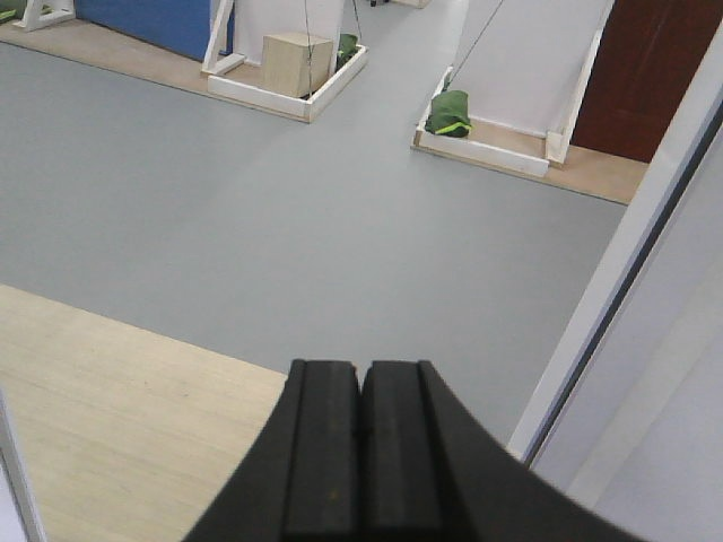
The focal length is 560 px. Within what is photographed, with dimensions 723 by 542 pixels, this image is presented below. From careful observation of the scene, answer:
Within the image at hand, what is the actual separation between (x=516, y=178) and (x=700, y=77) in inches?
92.31

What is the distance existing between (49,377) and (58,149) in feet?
3.911

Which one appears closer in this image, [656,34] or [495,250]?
[495,250]

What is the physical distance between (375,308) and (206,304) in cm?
49.9

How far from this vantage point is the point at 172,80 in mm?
2852

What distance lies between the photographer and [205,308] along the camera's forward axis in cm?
156.5

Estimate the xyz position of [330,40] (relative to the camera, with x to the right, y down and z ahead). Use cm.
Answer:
(-14.3, -115.0, 304.2)

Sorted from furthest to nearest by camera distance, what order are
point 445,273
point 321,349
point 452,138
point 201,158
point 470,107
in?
point 470,107, point 452,138, point 201,158, point 445,273, point 321,349

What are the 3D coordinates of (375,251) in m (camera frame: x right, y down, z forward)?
(0.066, 0.000, 1.949)

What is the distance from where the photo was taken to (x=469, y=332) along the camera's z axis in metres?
1.690

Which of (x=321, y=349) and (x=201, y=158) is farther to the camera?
(x=201, y=158)

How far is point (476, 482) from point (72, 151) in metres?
2.403

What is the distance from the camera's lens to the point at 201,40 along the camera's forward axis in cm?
309.1

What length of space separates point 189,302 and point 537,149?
207.7 centimetres

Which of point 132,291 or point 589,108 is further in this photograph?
point 589,108

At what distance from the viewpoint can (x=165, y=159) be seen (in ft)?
7.305

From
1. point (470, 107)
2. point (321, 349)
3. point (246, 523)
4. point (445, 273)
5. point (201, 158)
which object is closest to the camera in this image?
point (246, 523)

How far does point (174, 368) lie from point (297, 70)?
5.994ft

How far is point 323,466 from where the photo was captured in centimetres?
8.2

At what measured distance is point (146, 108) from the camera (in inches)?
101.37

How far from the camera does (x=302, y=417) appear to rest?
93 mm

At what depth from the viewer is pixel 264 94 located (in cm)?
276.0

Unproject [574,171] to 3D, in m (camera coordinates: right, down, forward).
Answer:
(1.093, -0.403, 2.804)
